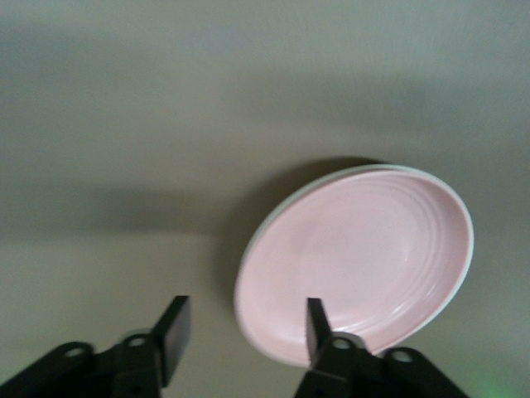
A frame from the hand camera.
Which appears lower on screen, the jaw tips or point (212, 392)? In the image, point (212, 392) appears lower than the jaw tips.
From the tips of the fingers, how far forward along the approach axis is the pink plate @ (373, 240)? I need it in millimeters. The pink plate @ (373, 240) is 101 millimeters ahead.
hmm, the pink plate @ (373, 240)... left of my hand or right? Right, I think.
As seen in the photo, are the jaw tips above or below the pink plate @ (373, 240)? The jaw tips appear below the pink plate @ (373, 240) in the photo.
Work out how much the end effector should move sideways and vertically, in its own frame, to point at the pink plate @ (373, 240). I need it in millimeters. It's 97 millimeters to the right and 22 millimeters up in the gripper's frame.
